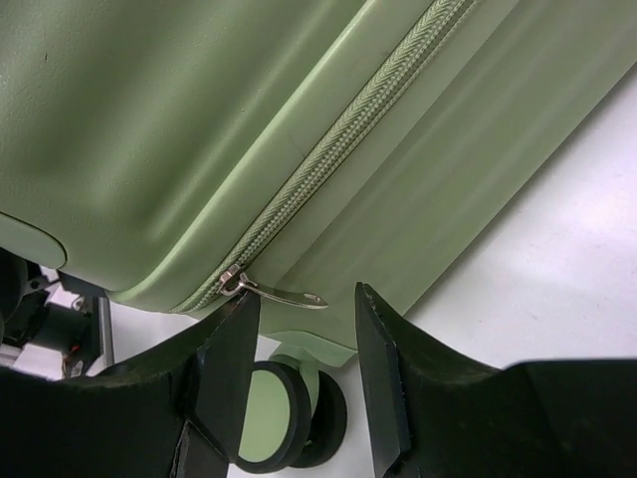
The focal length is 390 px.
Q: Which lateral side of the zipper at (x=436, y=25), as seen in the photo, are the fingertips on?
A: Left.
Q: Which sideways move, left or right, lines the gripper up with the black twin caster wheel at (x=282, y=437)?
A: Left.
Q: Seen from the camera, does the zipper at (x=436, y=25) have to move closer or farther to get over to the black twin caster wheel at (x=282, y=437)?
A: Farther.
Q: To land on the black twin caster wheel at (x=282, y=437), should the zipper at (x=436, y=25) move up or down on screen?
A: Down.
